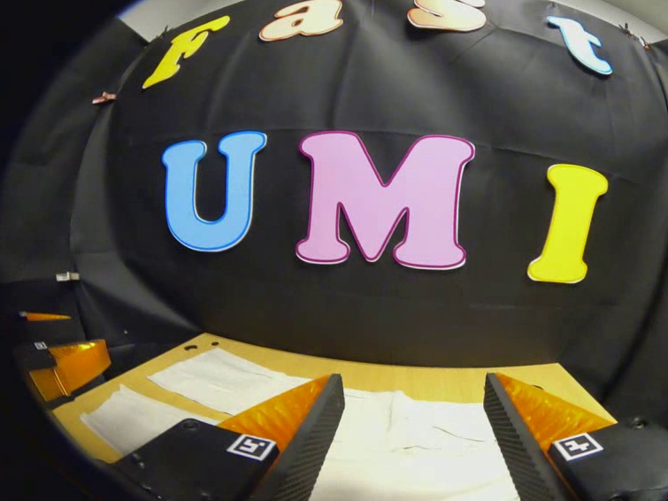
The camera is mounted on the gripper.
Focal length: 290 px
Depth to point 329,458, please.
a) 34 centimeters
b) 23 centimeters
a
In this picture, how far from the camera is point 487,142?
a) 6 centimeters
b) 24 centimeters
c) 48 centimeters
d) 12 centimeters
c
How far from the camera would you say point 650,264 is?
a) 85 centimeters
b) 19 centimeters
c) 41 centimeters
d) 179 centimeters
c
